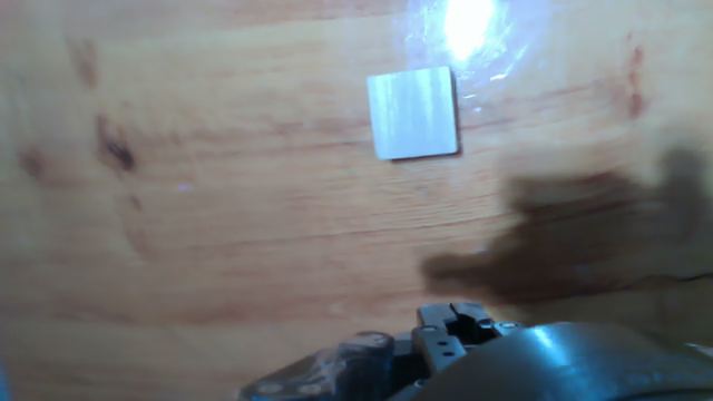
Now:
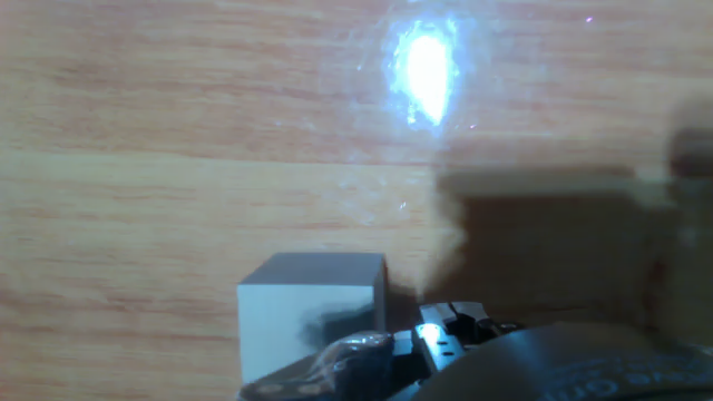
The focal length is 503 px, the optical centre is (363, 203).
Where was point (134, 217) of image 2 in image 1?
[283, 73]
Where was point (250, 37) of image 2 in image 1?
out of view
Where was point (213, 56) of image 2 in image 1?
out of view
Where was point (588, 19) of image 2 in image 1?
out of view
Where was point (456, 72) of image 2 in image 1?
out of view
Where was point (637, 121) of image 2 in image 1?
out of view
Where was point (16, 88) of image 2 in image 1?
out of view
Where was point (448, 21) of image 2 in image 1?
out of view
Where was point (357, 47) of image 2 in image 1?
out of view
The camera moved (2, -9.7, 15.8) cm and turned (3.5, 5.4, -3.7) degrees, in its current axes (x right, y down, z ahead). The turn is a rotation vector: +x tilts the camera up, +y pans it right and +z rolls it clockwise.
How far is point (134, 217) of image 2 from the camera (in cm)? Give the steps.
Same point in image 1: (283, 73)
Lens distortion: small
Without the rotation = (283, 73) rotated by (-3.5, -5.4, 3.7) degrees = (243, 97)
Parallax in y = 97 − 217 = -120 px
Pixels from centre = 97 − 203 = -106 px
Depth = (focal length × move down − pixels from centre × move ahead) ÷ parallax = (503 × (-9.7) − (-106) × 15.8) ÷ (-120) = (-4879.1 − (-1674.8)) ÷ (-120) = -3204.3 ÷ (-120) = 26.7 cm
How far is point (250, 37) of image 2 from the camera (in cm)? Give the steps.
Same point in image 1: out of view, so can't triangulate
Estimated depth ≈ 24.6 cm
